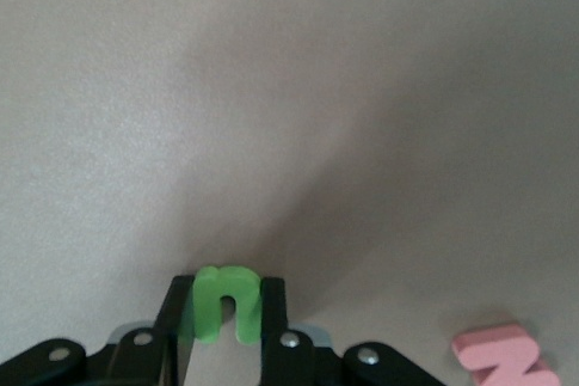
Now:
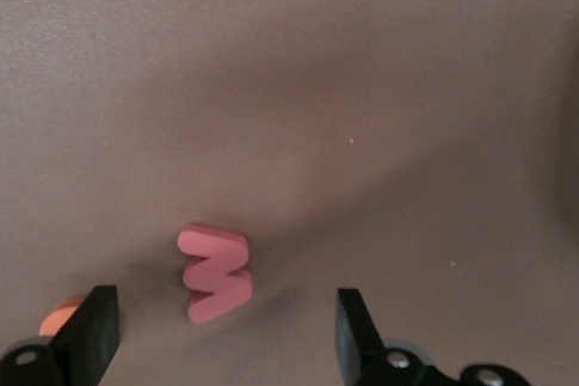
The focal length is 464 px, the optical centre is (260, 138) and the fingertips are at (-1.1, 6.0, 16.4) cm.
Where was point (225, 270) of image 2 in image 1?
[520, 370]
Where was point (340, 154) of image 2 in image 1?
[577, 205]
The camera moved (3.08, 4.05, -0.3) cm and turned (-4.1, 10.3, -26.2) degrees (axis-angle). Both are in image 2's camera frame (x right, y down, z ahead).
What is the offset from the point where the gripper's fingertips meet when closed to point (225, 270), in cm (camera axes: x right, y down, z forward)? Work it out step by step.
Same point in image 1: (520, 370)
Lens distortion: small
Without the rotation = (520, 370) rotated by (4.1, -10.3, 26.2) degrees = (308, 383)
Disparity in y = 383 − 270 = 113 px
Pixels from centre = 383 − 138 = 245 px
Depth = (focal length × move down − pixels from centre × move ahead) ÷ disparity = (464 × 4.05 − 245 × (-0.3)) ÷ 113 = (1879.2 − (-73.5)) ÷ 113 = 1952.7 ÷ 113 = 17.3 cm
Right of the camera = (x − centre x) × depth ÷ focal length = (225 − 260) × 17.3 ÷ 464 = -1.3 cm
Down from the camera = (y − centre y) × depth ÷ focal length = (270 − 138) × 17.3 ÷ 464 = 4.9 cm
From the fingertips = (right, down, depth) − fingertips = (-1.3, 4.9, 17.3) − (-1.1, 6.0, 16.4) = (-0.2, -1.1, 0.9) cm
If I closed now, would that point be between the fingertips? maybe
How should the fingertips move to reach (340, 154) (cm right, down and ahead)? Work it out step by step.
Same point in image 1: (577, 205)
Lens distortion: small
Without the rotation = (577, 205) rotated by (4.1, -10.3, 26.2) degrees = (419, 269)
Disparity in y = 269 − 154 = 115 px
Pixels from centre = 269 − 138 = 131 px
Depth = (focal length × move down − pixels from centre × move ahead) ÷ disparity = (464 × 4.05 − 131 × (-0.3)) ÷ 115 = (1879.2 − (-39.3)) ÷ 115 = 1918.5 ÷ 115 = 16.7 cm
Right of the camera = (x − centre x) × depth ÷ focal length = (340 − 260) × 16.7 ÷ 464 = 2.9 cm
Down from the camera = (y − centre y) × depth ÷ focal length = (154 − 138) × 16.7 ÷ 464 = 0.6 cm
From the fingertips = (right, down, depth) − fingertips = (2.9, 0.6, 16.7) − (-1.1, 6.0, 16.4) = (4.0, -5.4, 0.3) cm
If I closed now, would that point be between the fingertips? no
